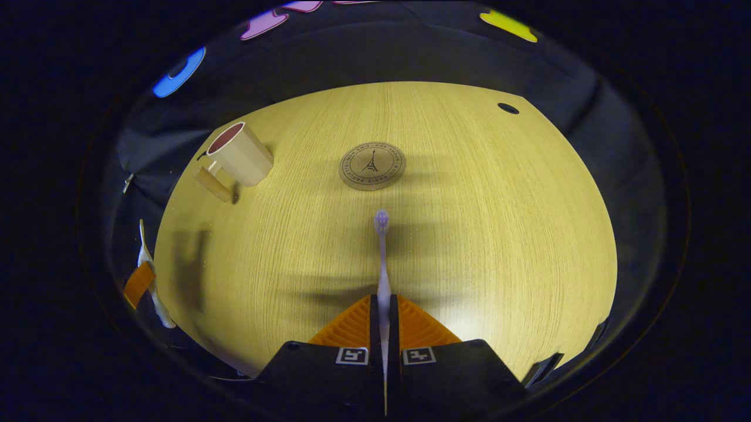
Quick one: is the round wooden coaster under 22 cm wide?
Yes.
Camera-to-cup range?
Around 19.8 cm.
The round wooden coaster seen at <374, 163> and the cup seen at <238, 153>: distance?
Around 19.8 cm.
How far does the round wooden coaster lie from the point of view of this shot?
Around 24.8 cm.
